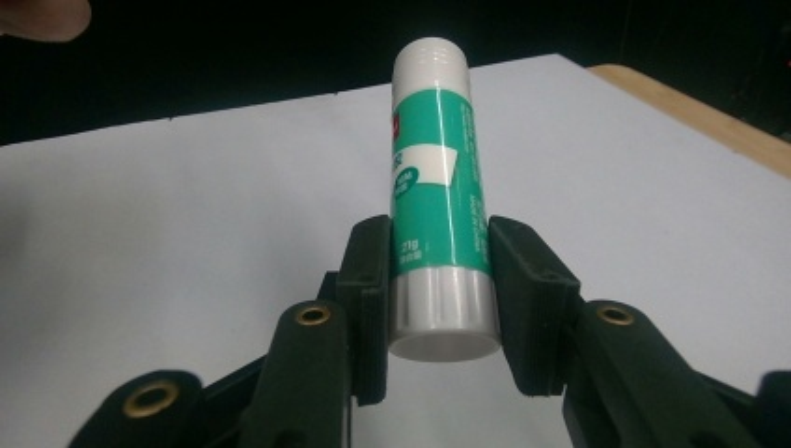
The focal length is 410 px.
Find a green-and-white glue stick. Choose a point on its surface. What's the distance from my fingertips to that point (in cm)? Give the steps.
Where the fingertips would meet: at (428, 247), depth ~ 11.2 cm
Green-and-white glue stick: at (443, 307), depth ~ 7.2 cm
Ahead = object depth - fingertip depth = 7.2 - 11.2 = -4.0 cm
Right of the fingertips ~ -0.1 cm
Down from the fingertips ~ 0.8 cm
Distance = sqrt(ahead**2 + right**2 + down**2) = sqrt((-4.0)**2 + (-0.1)**2 + 0.8**2) = 4.1 cm
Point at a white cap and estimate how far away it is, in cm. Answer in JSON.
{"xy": [430, 68], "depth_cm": 10.5}
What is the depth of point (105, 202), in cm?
23.1
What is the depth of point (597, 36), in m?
1.18
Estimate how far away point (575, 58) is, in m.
1.23
